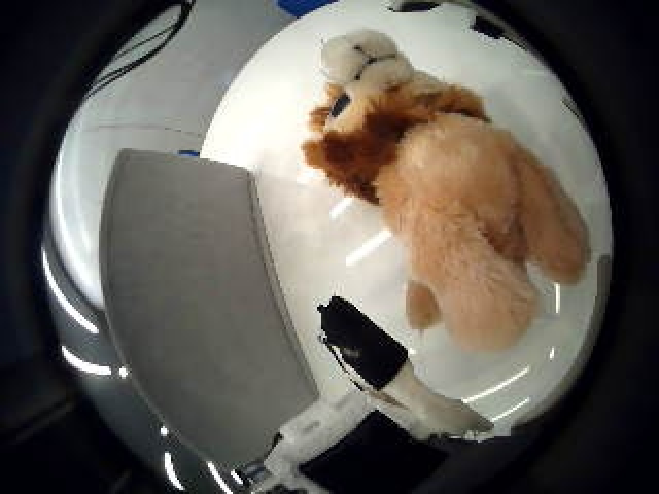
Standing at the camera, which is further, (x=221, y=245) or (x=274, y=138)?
(x=274, y=138)

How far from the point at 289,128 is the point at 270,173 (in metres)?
0.055

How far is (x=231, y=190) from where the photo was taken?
146 millimetres

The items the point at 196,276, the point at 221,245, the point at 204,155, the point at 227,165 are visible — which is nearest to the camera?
the point at 196,276

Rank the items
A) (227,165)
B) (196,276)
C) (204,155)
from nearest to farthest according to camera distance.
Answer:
1. (196,276)
2. (227,165)
3. (204,155)

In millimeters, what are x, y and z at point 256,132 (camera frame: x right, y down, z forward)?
(-99, -155, 175)

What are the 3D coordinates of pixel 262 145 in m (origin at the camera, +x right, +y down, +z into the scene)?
(-0.082, -0.125, 0.167)

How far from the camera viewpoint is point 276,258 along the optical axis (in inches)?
6.44

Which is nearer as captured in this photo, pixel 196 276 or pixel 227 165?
pixel 196 276

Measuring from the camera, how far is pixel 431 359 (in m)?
0.083

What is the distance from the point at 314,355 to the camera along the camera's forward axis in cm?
14.9

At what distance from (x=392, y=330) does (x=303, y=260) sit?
0.313ft

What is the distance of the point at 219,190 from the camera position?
5.27 inches

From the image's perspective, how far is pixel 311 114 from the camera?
0.070m

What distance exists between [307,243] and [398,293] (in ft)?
0.278

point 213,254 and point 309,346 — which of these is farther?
point 309,346

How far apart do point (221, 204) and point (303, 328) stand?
154mm

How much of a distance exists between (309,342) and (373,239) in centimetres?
13.0

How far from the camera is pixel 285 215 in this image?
151 mm

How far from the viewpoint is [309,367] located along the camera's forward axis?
0.508 ft

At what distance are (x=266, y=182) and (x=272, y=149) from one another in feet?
0.131

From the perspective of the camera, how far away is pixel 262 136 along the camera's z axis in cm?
16.7

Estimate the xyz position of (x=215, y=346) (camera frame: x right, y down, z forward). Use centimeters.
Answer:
(-8.8, 8.2, 9.0)
